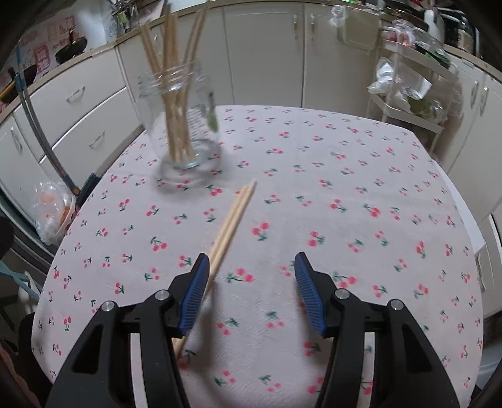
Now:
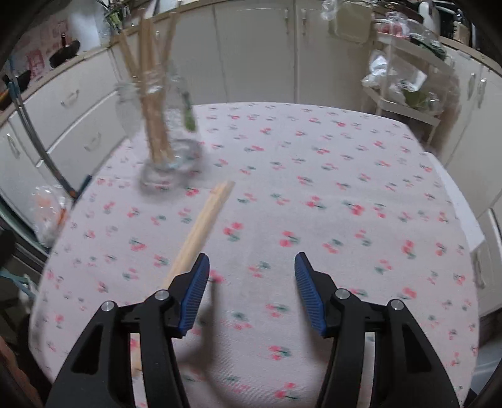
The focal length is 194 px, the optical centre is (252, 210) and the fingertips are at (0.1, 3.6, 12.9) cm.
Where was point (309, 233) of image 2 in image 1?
[333, 233]
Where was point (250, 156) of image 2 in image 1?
[271, 159]
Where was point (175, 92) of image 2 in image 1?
[199, 90]
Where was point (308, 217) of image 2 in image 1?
[332, 219]
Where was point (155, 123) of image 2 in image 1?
[177, 121]
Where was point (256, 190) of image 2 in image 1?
[280, 192]
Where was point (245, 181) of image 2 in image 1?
[269, 183]
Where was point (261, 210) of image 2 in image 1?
[287, 211]
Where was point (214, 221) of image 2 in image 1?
[241, 221]
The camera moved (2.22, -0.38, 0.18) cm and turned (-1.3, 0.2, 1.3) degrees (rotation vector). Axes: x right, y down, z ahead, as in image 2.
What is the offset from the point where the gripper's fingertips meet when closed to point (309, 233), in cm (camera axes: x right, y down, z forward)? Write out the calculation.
Same point in image 1: (333, 233)
Lens distortion: too large to triangulate
Depth by eye ≈ 15.0 cm
Right of the camera ≈ 4.6 cm
Down from the camera ≈ 1.9 cm
From the fingertips = (right, down, depth) − fingertips = (4.6, 1.9, 15.0) − (0.1, 3.6, 12.9) = (4.5, -1.7, 2.1) cm
Would the fingertips close on that exact spot? no
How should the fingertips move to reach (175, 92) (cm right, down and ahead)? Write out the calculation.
Same point in image 1: (199, 90)
Lens distortion: too large to triangulate
Depth by eye ≈ 15.3 cm
Right of the camera ≈ -7.5 cm
Down from the camera ≈ -11.5 cm
From the fingertips = (right, down, depth) − fingertips = (-7.5, -11.5, 15.3) − (0.1, 3.6, 12.9) = (-7.6, -15.1, 2.4) cm
Would the fingertips close on that exact spot? no
